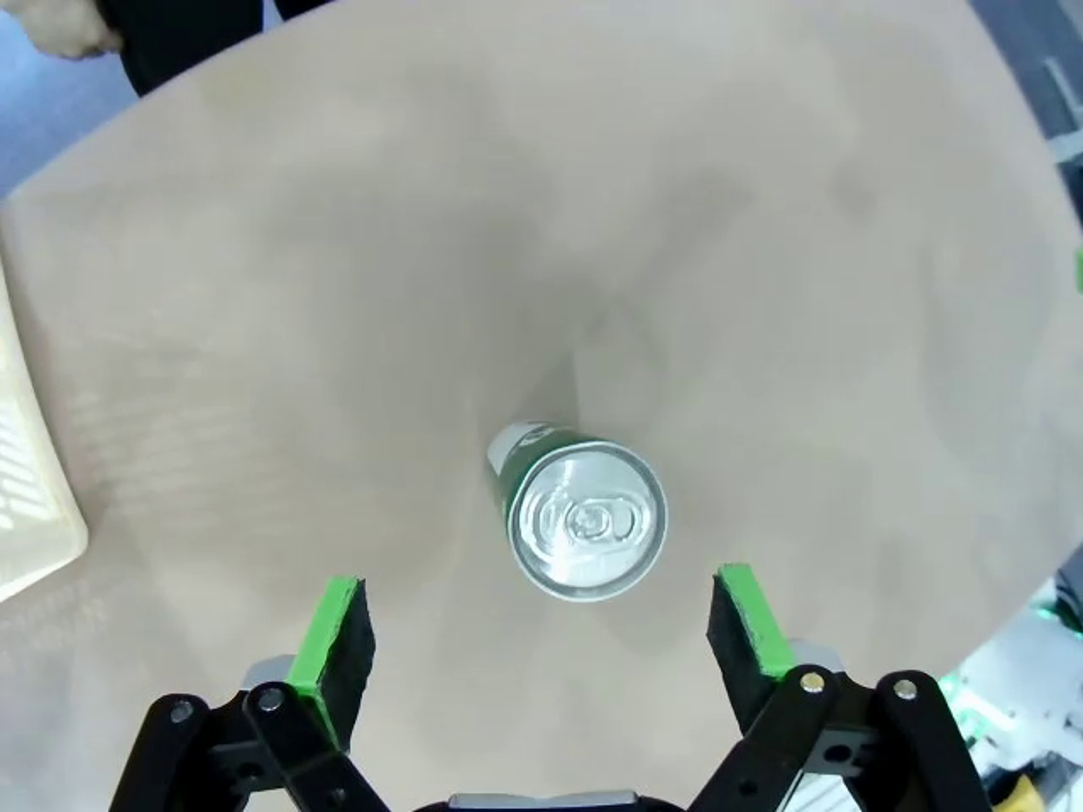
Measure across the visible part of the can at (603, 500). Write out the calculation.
True span: about 5.1 cm
Edge pixels: (504, 525), (659, 487)
Apparent span = sqrt((659 - 504)^2 + (525 - 487)^2) = 160 px
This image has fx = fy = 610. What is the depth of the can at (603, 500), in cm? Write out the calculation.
Distance = focal length * true span / apparent span = 610 * 5.1 / 160 = 19.4 cm
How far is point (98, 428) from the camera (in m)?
0.289
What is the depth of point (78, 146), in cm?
28.1
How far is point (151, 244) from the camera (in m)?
0.291
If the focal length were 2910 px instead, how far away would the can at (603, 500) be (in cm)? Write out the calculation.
Distance = focal length * true span / apparent span = 2910 * 5.1 / 160 = 92.8 cm
